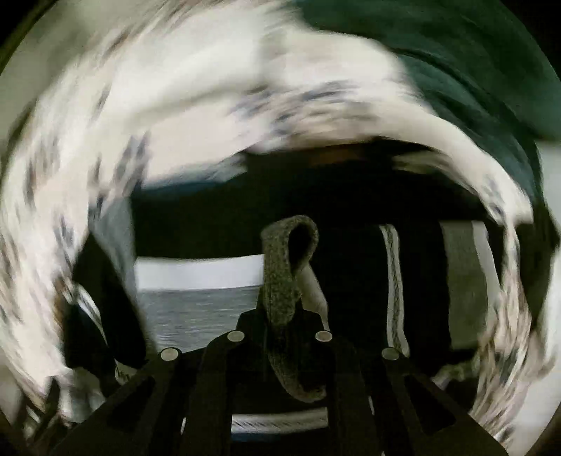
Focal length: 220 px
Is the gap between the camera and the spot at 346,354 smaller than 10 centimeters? yep
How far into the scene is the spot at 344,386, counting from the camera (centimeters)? I'd say 5.1 centimeters.
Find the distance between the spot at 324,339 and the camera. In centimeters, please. Somewhere near 7.6 centimeters.
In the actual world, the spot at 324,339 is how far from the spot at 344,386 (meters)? Somewhere around 0.026 meters.
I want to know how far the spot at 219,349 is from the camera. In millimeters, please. About 68 millimeters from the camera.
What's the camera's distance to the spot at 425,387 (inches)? The depth is 1.8 inches.
